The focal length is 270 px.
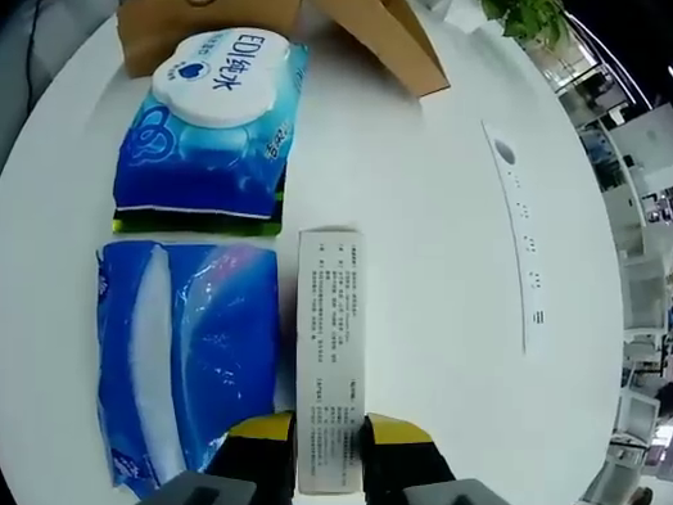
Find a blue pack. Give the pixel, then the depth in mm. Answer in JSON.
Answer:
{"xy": [184, 355], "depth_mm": 86}

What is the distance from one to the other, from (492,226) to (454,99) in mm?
180

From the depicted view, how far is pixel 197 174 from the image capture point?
0.117m

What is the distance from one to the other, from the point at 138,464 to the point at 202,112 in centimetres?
16.0

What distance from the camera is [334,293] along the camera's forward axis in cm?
10.5

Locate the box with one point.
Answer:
[293,8]

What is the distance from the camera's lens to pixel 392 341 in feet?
0.583

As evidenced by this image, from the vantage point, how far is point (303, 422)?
0.088 m

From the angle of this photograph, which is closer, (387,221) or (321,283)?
(321,283)

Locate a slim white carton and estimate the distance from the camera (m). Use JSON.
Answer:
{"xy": [329, 368], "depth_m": 0.097}

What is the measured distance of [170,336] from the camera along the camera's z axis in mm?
85

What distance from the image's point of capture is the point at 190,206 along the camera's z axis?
131 millimetres

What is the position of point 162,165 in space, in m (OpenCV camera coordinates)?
(-0.084, -0.046, 0.109)

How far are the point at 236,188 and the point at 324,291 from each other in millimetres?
71

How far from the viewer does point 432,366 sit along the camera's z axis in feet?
0.600

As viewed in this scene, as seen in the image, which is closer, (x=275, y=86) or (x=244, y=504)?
(x=244, y=504)

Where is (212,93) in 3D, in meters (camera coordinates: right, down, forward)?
(-0.060, -0.083, 0.109)

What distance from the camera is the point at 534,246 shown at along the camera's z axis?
268mm

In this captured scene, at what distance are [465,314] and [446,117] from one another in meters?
0.219

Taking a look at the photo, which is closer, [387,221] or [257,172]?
[257,172]

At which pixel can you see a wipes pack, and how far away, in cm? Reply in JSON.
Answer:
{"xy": [216, 124], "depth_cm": 11.0}
